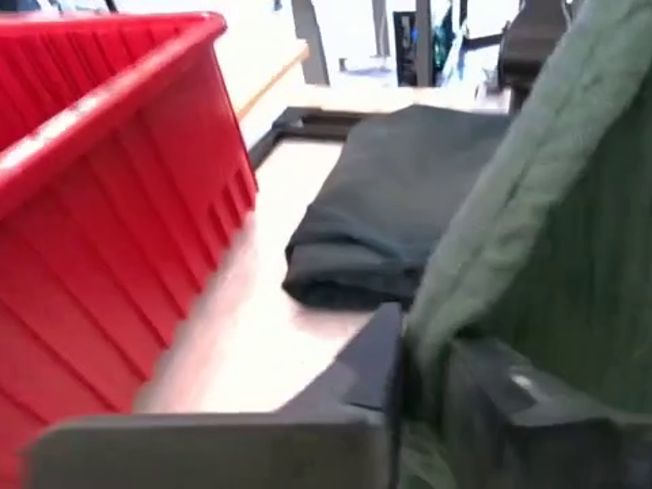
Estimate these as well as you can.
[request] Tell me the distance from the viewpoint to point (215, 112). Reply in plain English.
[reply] The distance between the lens and point (215, 112) is 17 inches.
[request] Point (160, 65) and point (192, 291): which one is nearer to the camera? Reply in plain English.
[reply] Of point (160, 65) and point (192, 291), the camera is closer to point (160, 65).
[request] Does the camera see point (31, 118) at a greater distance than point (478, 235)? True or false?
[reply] True
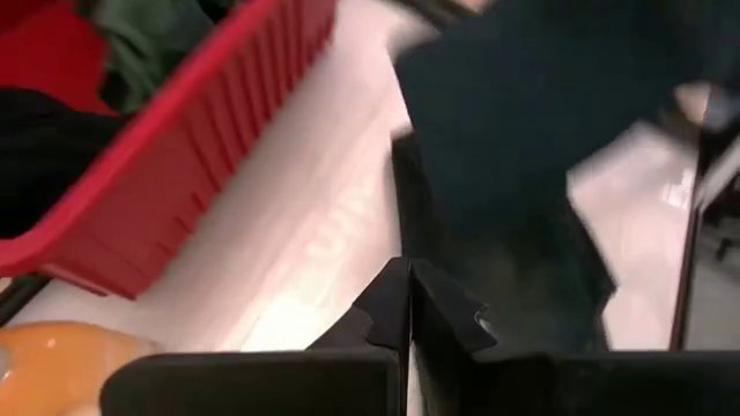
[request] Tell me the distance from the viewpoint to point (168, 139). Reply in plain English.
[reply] The distance between the lens and point (168, 139) is 13 inches.
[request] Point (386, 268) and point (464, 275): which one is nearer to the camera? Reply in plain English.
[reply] Of point (386, 268) and point (464, 275), the camera is closer to point (386, 268).
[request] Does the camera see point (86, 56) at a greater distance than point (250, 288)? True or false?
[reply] True
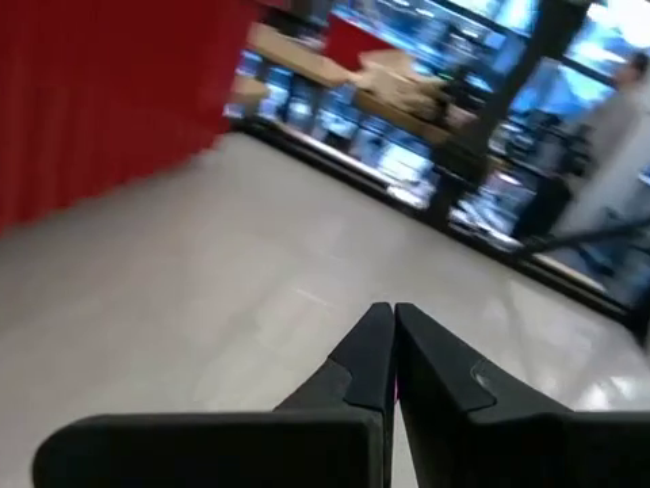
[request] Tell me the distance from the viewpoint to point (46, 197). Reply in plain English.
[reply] The distance between the lens and point (46, 197) is 13 inches.
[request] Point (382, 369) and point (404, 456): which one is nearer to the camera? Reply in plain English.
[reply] Of point (382, 369) and point (404, 456), the camera is closer to point (382, 369).
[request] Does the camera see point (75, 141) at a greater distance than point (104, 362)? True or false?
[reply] True
